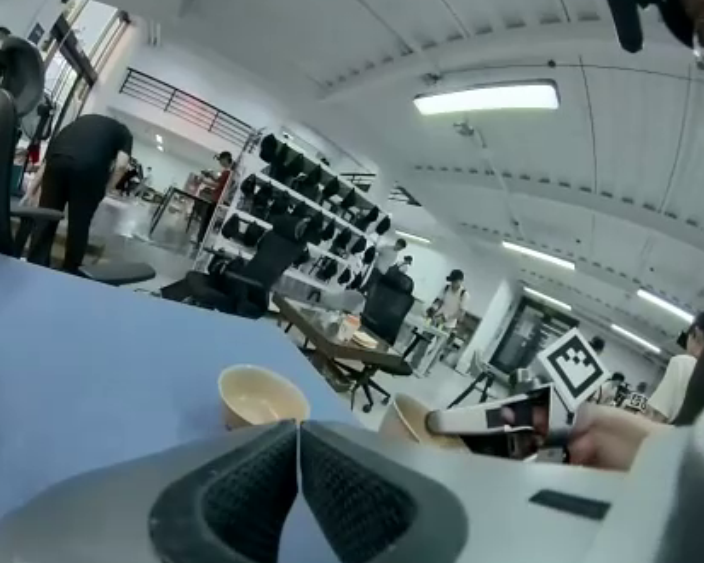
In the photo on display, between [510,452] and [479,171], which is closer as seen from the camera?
[510,452]

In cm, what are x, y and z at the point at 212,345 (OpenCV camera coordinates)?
(-24.7, 11.5, 40.5)

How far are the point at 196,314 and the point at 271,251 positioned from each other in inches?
56.44

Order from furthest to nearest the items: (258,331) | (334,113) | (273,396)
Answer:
(334,113) → (258,331) → (273,396)

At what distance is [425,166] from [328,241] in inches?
79.69

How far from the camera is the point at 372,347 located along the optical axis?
1.329m

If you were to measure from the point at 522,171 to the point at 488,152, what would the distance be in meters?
0.732

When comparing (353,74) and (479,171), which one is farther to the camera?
(479,171)

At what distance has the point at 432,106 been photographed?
200.9 centimetres

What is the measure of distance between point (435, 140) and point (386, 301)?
87.76 inches

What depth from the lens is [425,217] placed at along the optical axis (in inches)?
205.72

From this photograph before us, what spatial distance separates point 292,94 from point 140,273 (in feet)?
10.475

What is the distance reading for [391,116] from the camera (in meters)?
2.958

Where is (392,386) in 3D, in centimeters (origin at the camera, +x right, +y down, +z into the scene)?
(49.3, 118.2, 284.0)

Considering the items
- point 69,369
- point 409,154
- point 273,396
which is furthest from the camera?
point 409,154

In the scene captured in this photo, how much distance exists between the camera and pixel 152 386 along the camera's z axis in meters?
0.239

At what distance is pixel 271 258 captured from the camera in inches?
71.30

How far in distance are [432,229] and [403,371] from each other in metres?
3.797

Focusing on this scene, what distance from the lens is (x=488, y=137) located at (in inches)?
100.91

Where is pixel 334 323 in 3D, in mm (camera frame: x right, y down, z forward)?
(-91, 232, 1418)

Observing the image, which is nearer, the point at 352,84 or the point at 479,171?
the point at 352,84

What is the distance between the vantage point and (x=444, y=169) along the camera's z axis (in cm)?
369.9

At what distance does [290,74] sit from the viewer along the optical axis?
2.616 meters
